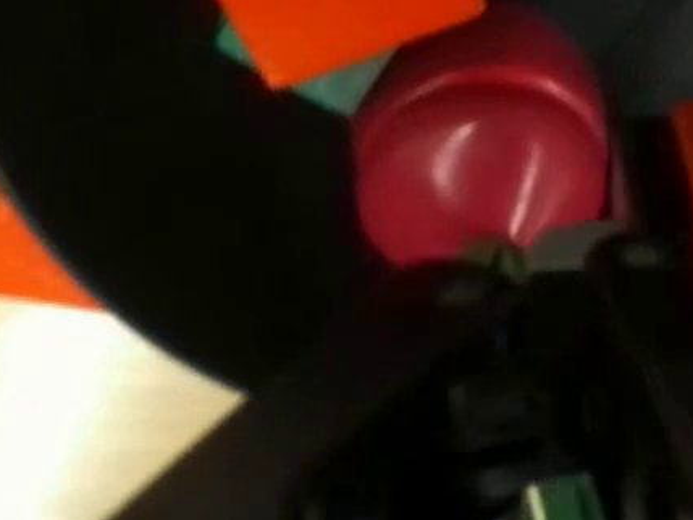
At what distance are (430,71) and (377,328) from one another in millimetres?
101

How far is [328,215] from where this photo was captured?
255mm

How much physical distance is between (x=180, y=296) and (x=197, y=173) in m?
0.03

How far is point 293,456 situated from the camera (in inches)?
3.86

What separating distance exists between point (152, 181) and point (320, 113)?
0.04m

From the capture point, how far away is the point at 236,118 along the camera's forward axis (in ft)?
0.81

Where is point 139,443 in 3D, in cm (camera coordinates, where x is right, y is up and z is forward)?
(-5.3, -4.8, 33.8)

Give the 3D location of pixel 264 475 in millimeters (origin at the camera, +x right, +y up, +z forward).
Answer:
(-6, -17, 97)

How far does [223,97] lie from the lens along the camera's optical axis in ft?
0.81

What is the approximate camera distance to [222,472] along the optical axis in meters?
0.10

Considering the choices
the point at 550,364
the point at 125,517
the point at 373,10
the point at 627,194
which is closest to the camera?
the point at 125,517

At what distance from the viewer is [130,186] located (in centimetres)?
22.7

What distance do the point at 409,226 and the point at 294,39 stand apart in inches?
1.83

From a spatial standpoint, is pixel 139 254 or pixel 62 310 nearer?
pixel 139 254

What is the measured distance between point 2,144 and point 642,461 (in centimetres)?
13.6

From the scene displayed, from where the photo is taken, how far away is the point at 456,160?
0.673 ft

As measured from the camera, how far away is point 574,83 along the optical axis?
205mm

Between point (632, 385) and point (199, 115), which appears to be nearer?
point (632, 385)

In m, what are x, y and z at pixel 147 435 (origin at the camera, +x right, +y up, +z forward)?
(-0.050, -0.046, 0.335)

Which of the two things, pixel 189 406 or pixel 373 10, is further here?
pixel 189 406

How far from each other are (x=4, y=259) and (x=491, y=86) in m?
0.12

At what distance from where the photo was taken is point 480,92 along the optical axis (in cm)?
20.2

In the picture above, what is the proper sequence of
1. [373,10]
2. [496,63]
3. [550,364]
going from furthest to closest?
[496,63]
[373,10]
[550,364]
